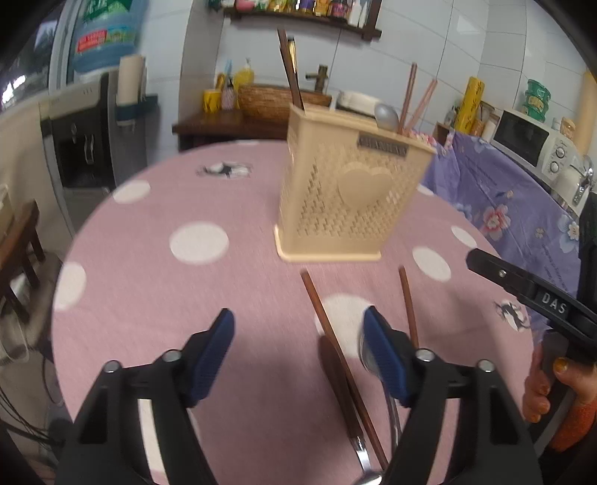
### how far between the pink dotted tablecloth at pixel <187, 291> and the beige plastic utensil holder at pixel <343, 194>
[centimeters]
They're about 17.3 centimeters apart.

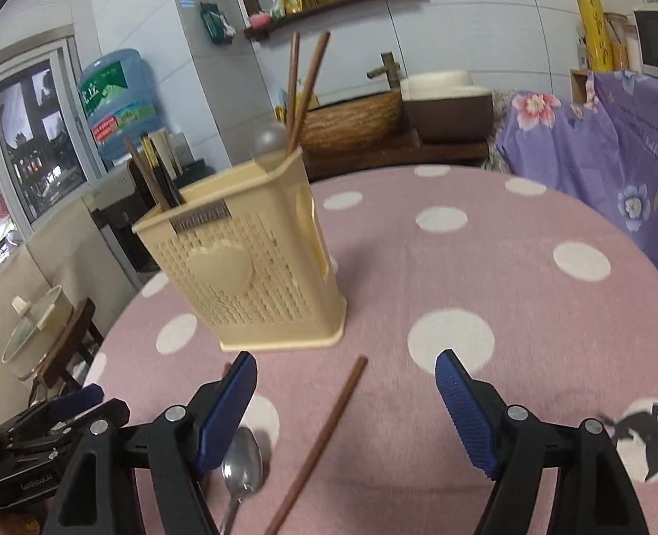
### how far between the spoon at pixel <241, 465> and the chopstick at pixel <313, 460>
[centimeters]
They're about 5.0 centimeters apart.

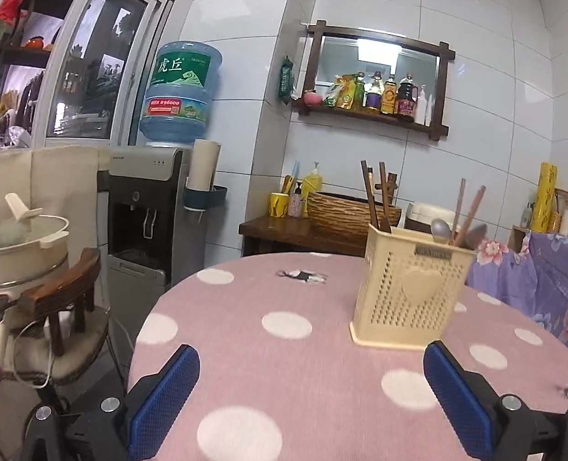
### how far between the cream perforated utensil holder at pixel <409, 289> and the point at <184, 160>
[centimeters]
They're about 78.6 centimeters apart.

